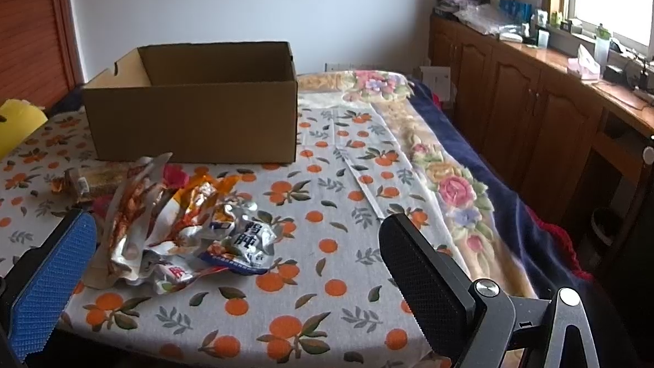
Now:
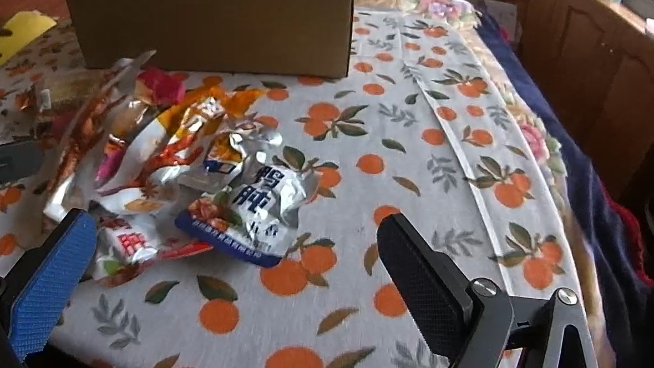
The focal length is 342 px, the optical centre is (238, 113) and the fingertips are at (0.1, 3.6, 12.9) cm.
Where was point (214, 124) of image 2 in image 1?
[212, 200]
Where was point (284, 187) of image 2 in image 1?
[263, 232]
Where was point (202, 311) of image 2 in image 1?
[226, 305]
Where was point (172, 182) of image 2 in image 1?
[194, 236]
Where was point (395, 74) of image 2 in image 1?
[329, 156]
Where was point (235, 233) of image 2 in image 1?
[238, 260]
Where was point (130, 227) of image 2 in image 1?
[171, 263]
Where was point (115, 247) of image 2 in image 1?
[168, 275]
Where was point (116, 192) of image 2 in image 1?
[159, 244]
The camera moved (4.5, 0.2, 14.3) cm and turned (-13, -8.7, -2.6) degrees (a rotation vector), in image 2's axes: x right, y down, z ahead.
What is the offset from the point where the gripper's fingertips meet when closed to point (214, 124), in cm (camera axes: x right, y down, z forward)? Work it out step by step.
In image 1: (212, 200)
Lens distortion: small
Corrected for the turn = (212, 200) rotated by (13, 8.7, 2.6) degrees = (262, 120)
Shift in x = 262 − 214 = 48 px
Pixels from centre = 262 − 238 = 24 px
Depth = (focal length × move right − pixels from centre × move ahead) ÷ shift = (342 × 4.5 − 24 × 14.3) ÷ 48 = (1539 − 343.2) ÷ 48 = 1195.8 ÷ 48 = 24.9 cm
Right of the camera = (x − centre x) × depth ÷ focal length = (214 − 238) × 24.9 ÷ 342 = -1.7 cm
Down from the camera = (y − centre y) × depth ÷ focal length = (124 − 113) × 24.9 ÷ 342 = 0.8 cm
From the fingertips = (right, down, depth) − fingertips = (-1.7, 0.8, 24.9) − (0.1, 3.6, 12.9) = (-1.8, -2.8, 12.0) cm
Between the fingers? no
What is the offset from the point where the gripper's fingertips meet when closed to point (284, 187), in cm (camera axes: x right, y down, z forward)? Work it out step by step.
In image 1: (263, 232)
Lens distortion: too large to triangulate
Depth by eye ≈ 20.3 cm
Right of the camera = (x − centre x) × depth ÷ focal length = (284 − 238) × 20.3 ÷ 342 = 2.7 cm
Down from the camera = (y − centre y) × depth ÷ focal length = (187 − 113) × 20.3 ÷ 342 = 4.4 cm
From the fingertips = (right, down, depth) − fingertips = (2.7, 4.4, 20.3) − (0.1, 3.6, 12.9) = (2.6, 0.8, 7.4) cm
Between the fingers? no
